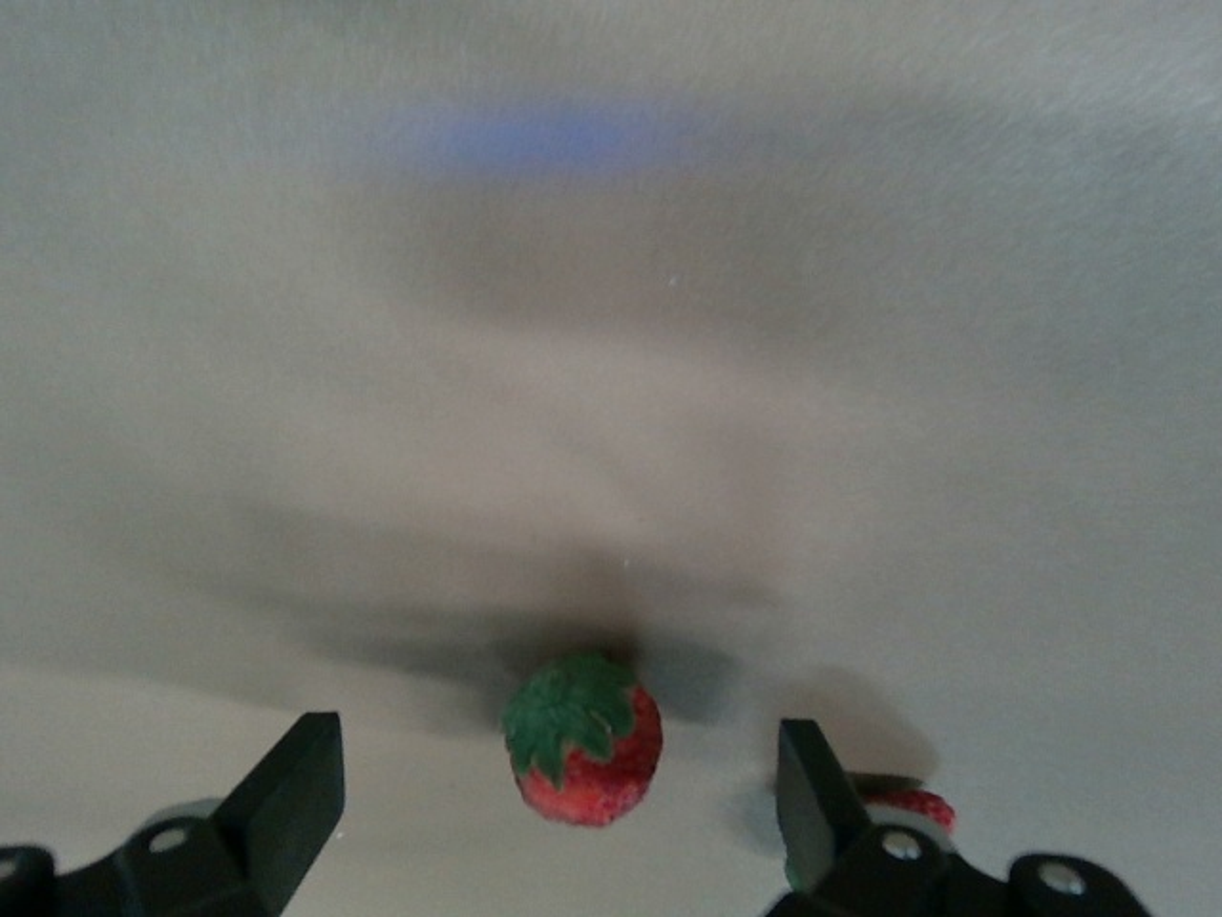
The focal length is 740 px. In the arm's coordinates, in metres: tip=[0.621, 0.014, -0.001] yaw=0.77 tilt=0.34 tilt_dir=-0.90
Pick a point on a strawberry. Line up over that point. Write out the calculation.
Strawberry: pixel (583, 726)
Spot straight below the gripper: (567, 730)
Gap right in the image ~ 0.005 m
Gap up in the image ~ 0.020 m
Image right, in the arm's axes = (cos(yaw), sin(yaw)) = (cos(0.77), sin(0.77)) = (0.718, 0.696)
Image up, in the arm's axes = (-sin(yaw), cos(yaw)) = (-0.696, 0.718)
Move = gap right * image right + gap up * image up = 0.005 * (0.718, 0.696) + 0.020 * (-0.696, 0.718) = (-0.010, 0.018) m
Goal = tip + move = (0.621, 0.014) + (-0.010, 0.018) = (0.611, 0.032) m
Distance to move = sqrt((-0.010)**2 + 0.018**2) = 0.021 m
Lined up before the move (within 0.02 m)? 0.021 >= 0.02, so no
